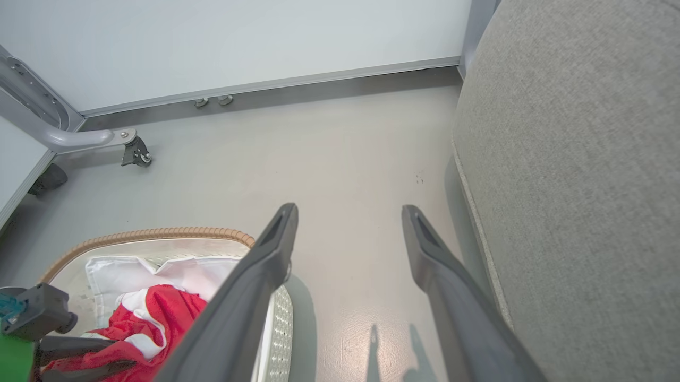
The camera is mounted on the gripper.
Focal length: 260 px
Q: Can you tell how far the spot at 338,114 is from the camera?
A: Roughly 0.591 meters.
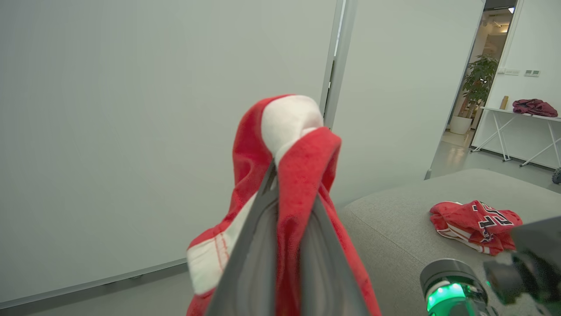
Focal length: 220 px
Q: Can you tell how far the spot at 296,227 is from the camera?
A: Roughly 0.068 meters.
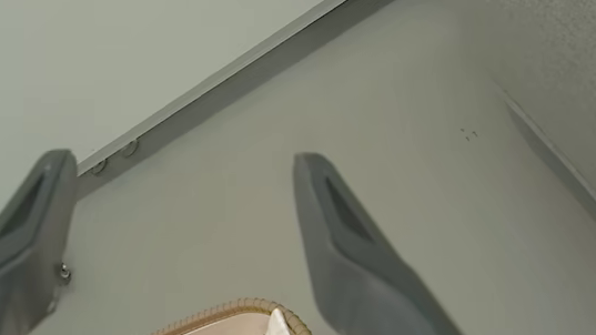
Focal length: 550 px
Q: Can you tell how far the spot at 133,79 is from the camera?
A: Roughly 0.741 meters.
